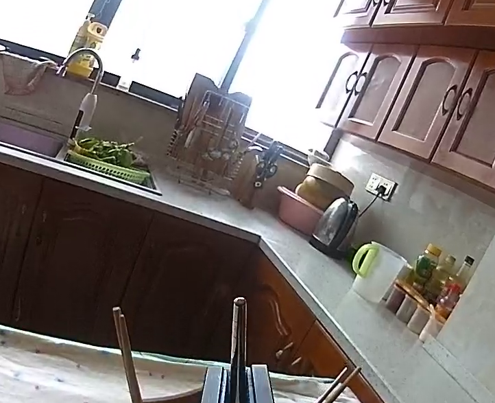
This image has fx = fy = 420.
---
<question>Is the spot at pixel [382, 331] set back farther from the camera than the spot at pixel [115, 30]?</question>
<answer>No.</answer>
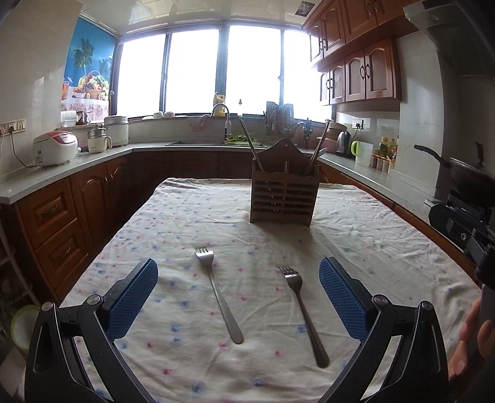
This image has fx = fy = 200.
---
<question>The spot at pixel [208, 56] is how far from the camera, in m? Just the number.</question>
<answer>1.74</answer>
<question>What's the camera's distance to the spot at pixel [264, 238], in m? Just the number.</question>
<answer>0.38</answer>
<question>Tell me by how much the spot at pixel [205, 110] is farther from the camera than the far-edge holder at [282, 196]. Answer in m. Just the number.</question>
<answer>1.56</answer>
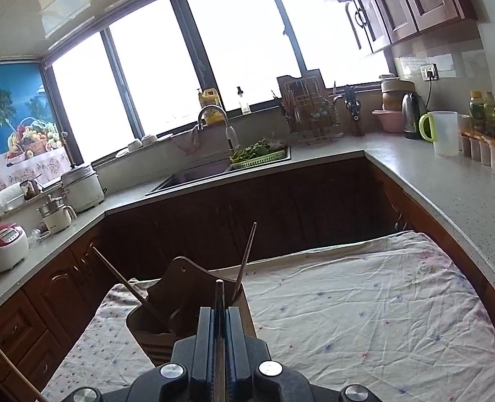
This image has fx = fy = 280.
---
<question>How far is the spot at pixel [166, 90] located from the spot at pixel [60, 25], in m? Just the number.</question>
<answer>1.13</answer>
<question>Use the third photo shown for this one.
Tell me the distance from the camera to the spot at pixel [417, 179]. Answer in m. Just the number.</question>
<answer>0.72</answer>
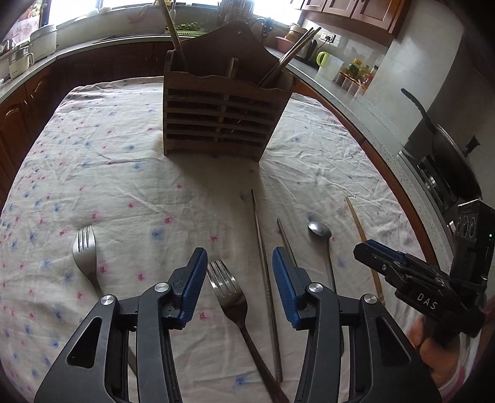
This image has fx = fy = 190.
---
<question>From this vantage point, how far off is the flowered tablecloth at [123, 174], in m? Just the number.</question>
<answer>0.21</answer>
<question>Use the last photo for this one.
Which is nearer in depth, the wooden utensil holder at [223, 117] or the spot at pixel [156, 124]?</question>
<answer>wooden utensil holder at [223, 117]</answer>
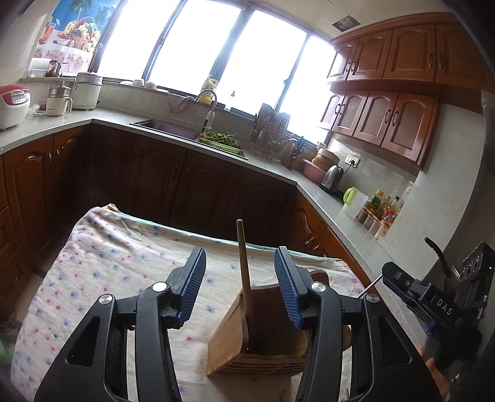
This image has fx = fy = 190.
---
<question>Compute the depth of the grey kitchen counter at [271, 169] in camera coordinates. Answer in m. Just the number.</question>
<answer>1.25</answer>
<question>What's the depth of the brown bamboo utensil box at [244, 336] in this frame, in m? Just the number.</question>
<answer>0.14</answer>
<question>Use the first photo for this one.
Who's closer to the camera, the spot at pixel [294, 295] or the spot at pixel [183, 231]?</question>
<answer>spot at pixel [294, 295]</answer>
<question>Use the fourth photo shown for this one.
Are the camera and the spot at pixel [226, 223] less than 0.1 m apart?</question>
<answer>No.</answer>
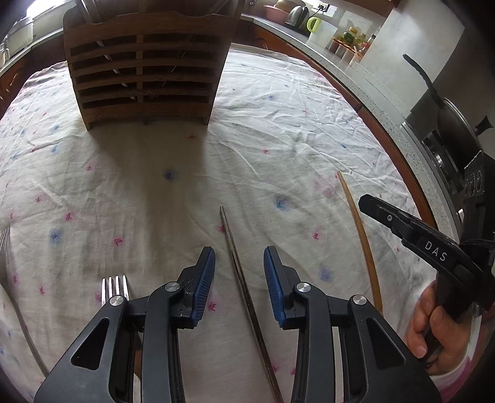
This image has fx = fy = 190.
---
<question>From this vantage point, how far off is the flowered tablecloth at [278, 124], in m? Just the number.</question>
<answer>0.23</answer>
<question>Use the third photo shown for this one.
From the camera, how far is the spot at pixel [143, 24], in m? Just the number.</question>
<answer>1.80</answer>
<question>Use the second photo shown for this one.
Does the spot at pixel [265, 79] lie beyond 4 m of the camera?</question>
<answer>No.</answer>
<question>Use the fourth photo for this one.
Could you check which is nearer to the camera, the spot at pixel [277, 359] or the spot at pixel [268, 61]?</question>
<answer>spot at pixel [277, 359]</answer>
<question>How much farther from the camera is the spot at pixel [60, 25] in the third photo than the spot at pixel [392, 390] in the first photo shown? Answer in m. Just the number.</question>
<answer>0.87</answer>
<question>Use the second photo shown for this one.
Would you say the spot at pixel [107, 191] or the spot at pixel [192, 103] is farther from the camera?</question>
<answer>spot at pixel [192, 103]</answer>
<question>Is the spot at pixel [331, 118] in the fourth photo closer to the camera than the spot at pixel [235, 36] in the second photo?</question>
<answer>Yes.</answer>
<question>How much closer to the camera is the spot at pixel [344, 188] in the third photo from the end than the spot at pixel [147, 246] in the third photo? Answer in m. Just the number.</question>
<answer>1.24</answer>
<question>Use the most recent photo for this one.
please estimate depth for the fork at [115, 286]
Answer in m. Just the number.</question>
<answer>0.10</answer>
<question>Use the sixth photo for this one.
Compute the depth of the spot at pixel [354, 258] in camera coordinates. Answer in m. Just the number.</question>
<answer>0.16</answer>
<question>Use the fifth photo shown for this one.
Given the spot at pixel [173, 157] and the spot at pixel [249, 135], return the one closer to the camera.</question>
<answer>spot at pixel [173, 157]</answer>
